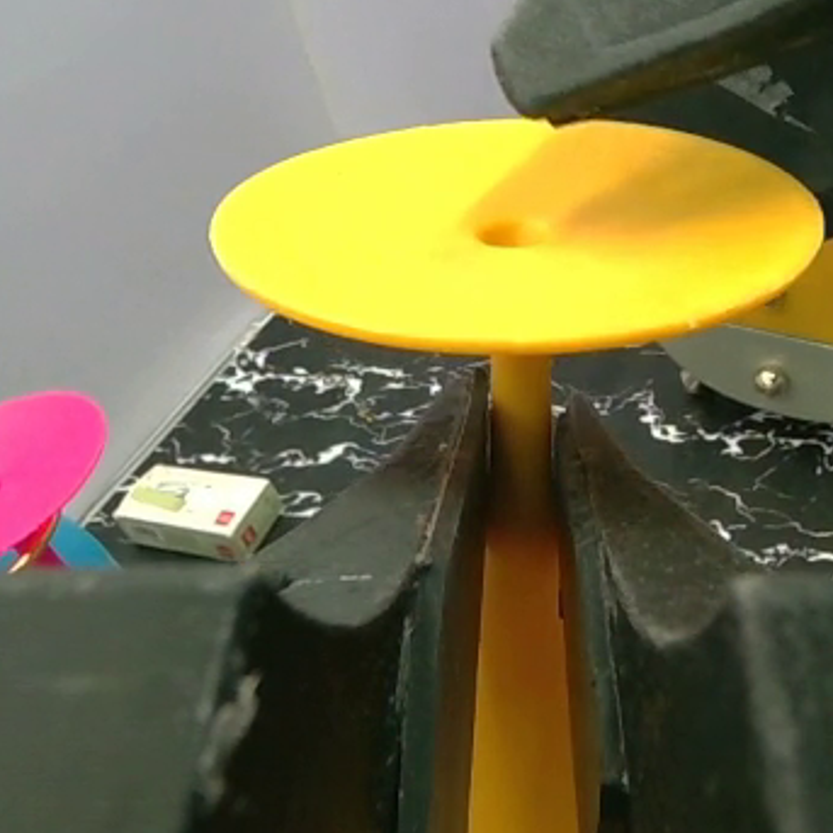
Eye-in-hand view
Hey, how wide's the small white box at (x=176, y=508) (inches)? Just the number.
2.3
